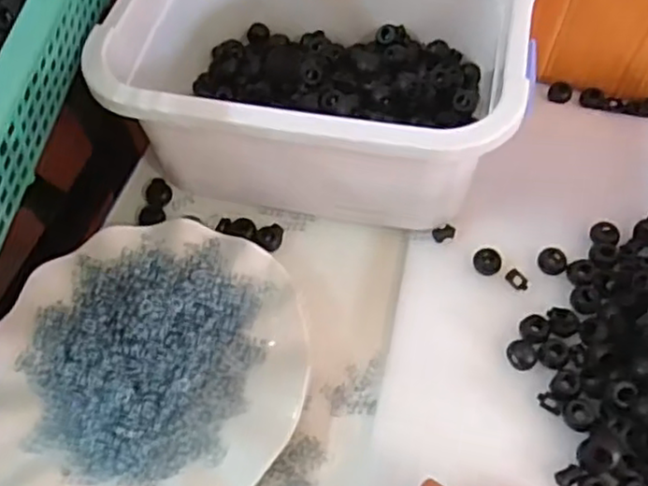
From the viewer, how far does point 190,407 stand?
0.39 metres

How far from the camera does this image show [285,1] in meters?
0.51

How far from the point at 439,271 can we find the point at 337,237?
7.4 centimetres

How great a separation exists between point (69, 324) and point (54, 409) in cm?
5.0

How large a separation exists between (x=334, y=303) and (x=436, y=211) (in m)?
0.09

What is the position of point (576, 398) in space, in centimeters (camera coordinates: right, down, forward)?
(14.3, 8.7, 38.9)

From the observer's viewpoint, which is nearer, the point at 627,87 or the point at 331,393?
the point at 331,393

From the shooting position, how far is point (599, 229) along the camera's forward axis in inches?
17.41

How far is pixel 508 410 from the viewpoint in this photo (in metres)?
0.40

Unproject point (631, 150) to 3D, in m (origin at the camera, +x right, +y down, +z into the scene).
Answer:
(0.223, -0.068, 0.488)

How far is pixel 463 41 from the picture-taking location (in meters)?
0.48

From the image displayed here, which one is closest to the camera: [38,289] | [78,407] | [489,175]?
[78,407]

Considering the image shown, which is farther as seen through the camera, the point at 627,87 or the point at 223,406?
the point at 627,87

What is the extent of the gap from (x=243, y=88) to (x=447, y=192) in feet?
0.58

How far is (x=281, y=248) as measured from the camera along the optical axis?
46.4cm

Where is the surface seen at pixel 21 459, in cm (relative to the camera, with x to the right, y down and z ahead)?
(-16.4, 11.7, 37.7)

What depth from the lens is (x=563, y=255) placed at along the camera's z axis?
1.425 feet

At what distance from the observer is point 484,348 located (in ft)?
1.36

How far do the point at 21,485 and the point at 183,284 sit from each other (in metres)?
0.13

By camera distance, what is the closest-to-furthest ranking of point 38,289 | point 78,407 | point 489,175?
1. point 78,407
2. point 38,289
3. point 489,175

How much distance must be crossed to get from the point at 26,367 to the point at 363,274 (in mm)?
212

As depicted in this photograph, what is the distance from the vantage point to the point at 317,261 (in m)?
0.46

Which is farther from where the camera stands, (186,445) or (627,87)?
(627,87)
